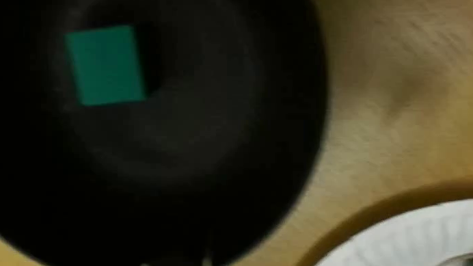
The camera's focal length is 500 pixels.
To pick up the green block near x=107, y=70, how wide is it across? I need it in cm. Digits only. 3.0
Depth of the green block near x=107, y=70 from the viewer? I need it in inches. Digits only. 8.9
